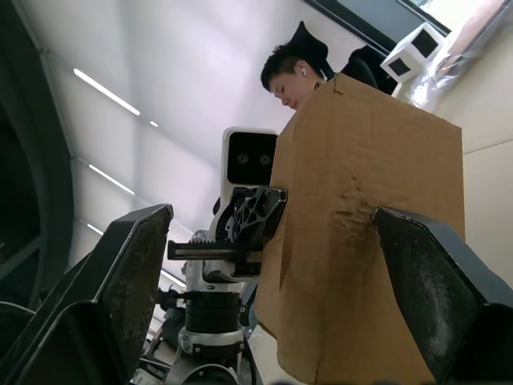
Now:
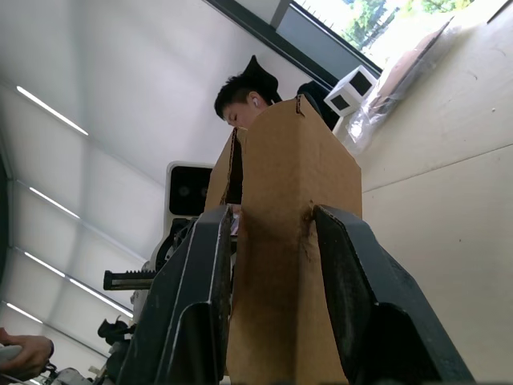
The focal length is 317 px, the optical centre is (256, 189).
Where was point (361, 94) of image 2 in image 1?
[425, 55]
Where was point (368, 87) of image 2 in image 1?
[433, 48]
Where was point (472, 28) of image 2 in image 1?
out of view
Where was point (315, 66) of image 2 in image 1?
[370, 28]
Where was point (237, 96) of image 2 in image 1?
[284, 66]
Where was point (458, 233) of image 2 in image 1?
out of view
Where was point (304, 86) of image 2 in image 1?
[357, 52]
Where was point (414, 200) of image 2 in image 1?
[496, 172]
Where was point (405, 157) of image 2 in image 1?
[484, 123]
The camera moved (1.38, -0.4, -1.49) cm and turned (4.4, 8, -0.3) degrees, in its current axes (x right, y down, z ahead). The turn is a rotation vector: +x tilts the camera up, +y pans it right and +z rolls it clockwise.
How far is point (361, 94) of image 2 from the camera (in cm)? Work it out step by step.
In image 1: (425, 55)
Lens distortion: small
Without the rotation = (425, 55) rotated by (-4.4, -8, 0.3) degrees = (369, 91)
Shift in x = 369 - 361 = 8 px, too small to triangulate
Depth by eye ≈ 70.1 cm
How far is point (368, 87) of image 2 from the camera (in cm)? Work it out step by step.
In image 1: (433, 48)
Lens distortion: small
Without the rotation = (433, 48) rotated by (-4.4, -8, 0.3) degrees = (375, 85)
Shift in x = 375 - 368 = 7 px, too small to triangulate
Depth by eye ≈ 70.5 cm
